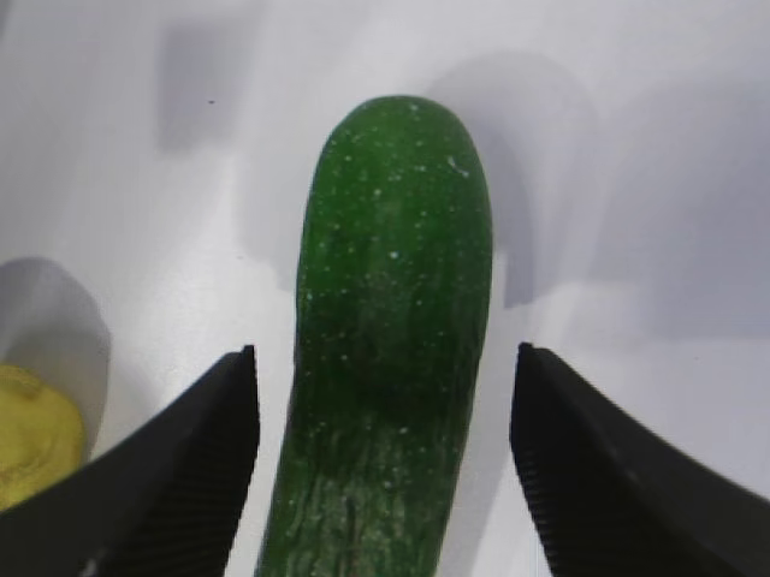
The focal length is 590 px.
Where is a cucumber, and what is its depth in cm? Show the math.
Location: (391, 349)
Edges: (296, 331), (480, 357)
Apparent span = sqrt((480 - 296)^2 + (357 - 331)^2) = 186 px
Physical span: about 4.0 cm
Distance = focal length * physical span / apparent span = 590 * 4.0 / 186 = 12.7 cm
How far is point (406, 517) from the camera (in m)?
0.121
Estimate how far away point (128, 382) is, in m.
0.164
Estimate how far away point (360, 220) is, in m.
0.121
